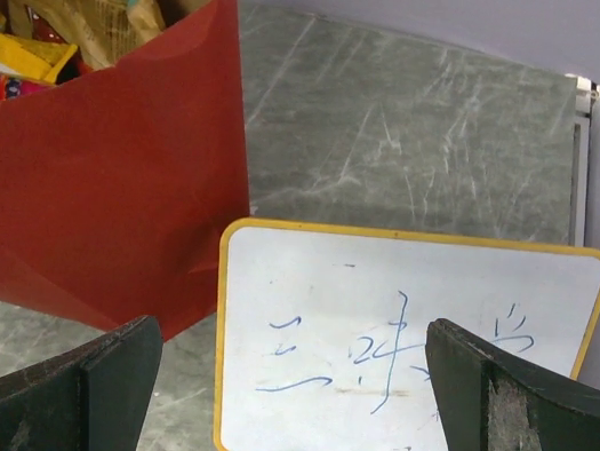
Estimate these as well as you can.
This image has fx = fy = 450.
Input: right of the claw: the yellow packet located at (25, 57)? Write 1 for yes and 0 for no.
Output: 0
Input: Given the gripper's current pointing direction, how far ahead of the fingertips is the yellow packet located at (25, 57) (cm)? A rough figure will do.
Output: about 27 centimeters
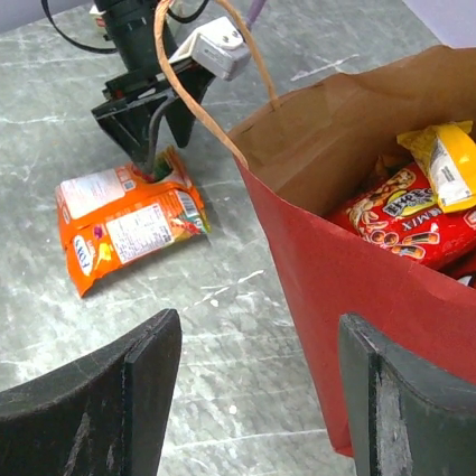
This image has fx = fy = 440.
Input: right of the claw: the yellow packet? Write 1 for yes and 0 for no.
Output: 1
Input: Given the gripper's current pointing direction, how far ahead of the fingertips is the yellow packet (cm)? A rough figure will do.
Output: about 18 centimeters
